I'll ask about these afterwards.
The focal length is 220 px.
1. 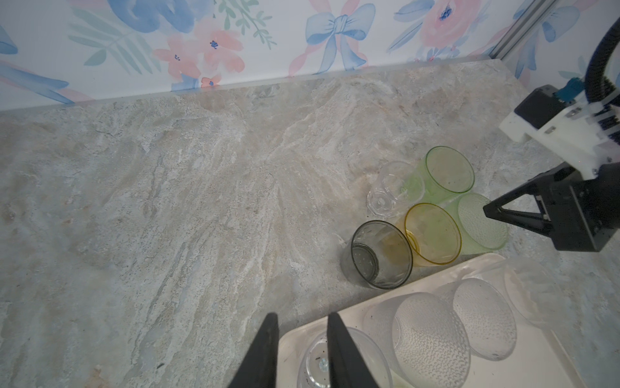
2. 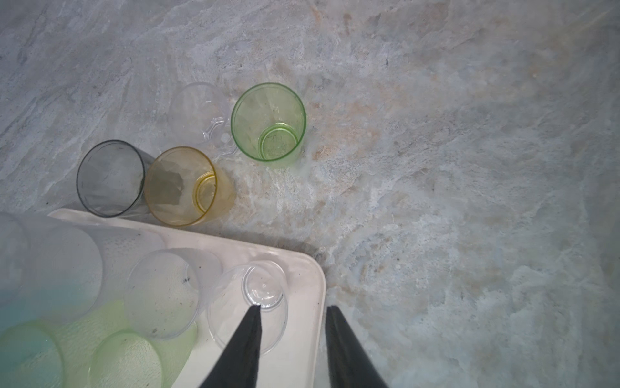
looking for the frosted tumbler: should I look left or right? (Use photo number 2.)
Left
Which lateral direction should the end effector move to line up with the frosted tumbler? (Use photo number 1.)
Right
